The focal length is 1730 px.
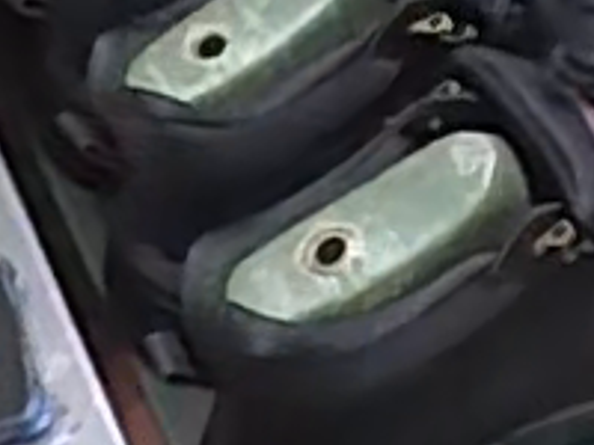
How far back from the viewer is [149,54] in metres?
0.63

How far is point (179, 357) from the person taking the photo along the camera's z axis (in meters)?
0.56

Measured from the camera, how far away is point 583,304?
0.60 metres

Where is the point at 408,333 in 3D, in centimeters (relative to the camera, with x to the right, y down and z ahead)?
(3.6, 3.6, 55.3)

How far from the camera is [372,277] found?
1.844 ft

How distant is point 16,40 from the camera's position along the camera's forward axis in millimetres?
809

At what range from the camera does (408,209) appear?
1.858 ft

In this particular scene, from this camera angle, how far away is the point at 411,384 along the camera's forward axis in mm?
588

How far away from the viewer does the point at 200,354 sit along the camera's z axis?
1.823 feet

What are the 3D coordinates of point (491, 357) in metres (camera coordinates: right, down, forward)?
(0.067, 0.047, 0.593)

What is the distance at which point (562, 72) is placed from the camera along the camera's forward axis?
0.56m

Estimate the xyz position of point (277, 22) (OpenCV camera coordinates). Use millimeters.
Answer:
(-6, -71, 625)
